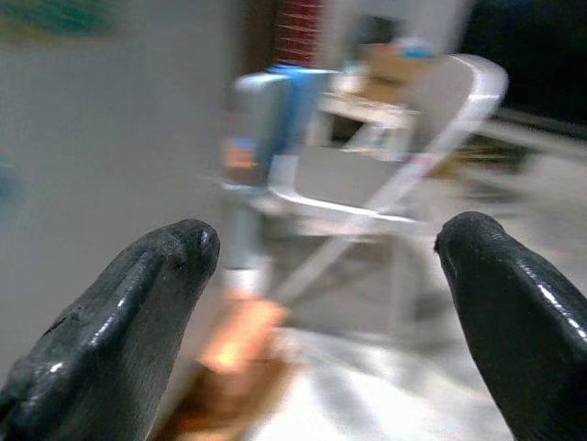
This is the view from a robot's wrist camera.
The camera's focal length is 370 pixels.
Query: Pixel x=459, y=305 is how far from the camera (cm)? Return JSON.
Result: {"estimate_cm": 9.1}
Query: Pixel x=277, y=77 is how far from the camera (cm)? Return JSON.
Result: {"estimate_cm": 86.8}
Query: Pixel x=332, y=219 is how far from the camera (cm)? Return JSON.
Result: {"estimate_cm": 84.0}
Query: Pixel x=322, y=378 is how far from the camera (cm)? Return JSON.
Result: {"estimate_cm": 90.6}
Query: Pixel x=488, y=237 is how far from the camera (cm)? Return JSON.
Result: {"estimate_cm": 8.3}
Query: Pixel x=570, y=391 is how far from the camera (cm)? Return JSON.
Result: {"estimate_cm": 6.0}
